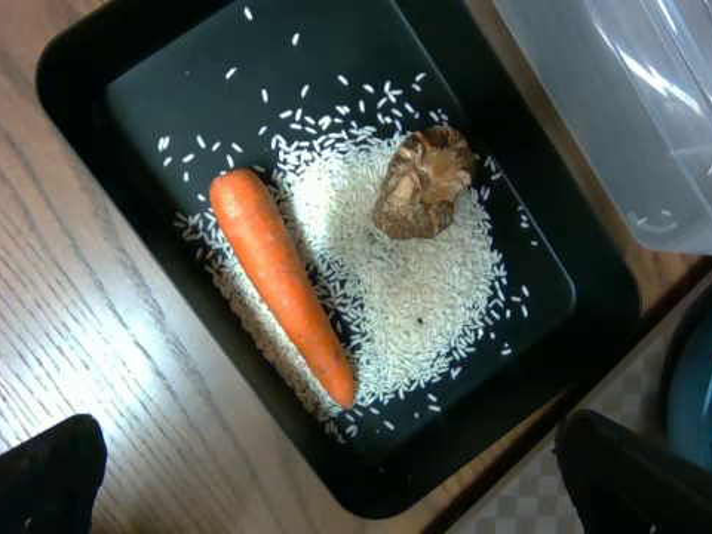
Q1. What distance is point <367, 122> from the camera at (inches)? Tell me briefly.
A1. About 10.3 in from the camera.

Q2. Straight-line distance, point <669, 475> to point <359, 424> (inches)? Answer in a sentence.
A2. It's about 8.5 in.

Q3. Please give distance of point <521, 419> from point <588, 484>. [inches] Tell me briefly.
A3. 6.6 in

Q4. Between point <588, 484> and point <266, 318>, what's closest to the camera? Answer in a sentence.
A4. Point <588, 484> sits closer.

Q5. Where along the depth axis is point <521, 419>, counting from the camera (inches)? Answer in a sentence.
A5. The camera is 9.8 in from point <521, 419>.

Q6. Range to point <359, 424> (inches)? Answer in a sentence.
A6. I'd say 10.7 in.

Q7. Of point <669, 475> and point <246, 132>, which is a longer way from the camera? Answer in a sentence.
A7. It would be point <246, 132>.

